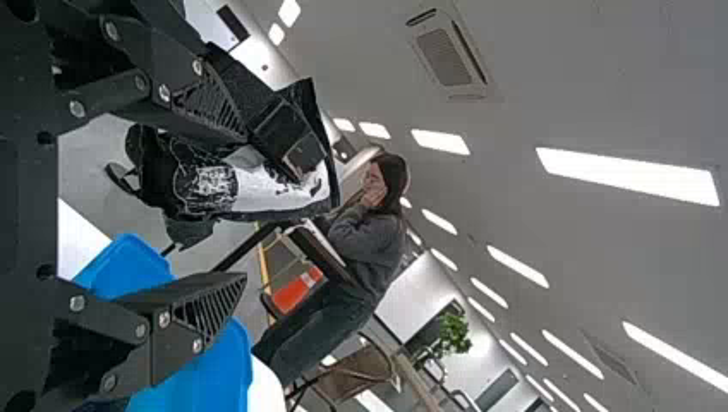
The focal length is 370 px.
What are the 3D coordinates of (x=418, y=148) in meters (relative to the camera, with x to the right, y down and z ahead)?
(0.682, -0.783, 5.209)

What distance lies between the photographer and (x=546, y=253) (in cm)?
424.3

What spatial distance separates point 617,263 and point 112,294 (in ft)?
12.519

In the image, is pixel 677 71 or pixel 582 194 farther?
pixel 582 194

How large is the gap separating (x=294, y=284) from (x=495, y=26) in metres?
2.689

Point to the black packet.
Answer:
(261, 189)

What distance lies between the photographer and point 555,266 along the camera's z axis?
427.6cm

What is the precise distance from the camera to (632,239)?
2.936 m

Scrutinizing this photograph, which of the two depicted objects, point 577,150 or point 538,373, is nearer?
point 577,150

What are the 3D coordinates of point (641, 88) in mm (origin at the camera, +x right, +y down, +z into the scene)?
(1492, -638, 2025)

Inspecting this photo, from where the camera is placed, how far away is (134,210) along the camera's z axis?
2669 mm

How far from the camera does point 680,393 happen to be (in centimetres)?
387.9

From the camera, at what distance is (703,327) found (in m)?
2.920

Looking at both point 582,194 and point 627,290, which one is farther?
point 627,290

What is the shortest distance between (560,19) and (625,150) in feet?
3.055

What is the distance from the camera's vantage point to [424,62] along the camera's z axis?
11.835 feet

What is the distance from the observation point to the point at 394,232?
1.641 m

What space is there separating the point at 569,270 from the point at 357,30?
3.570 m
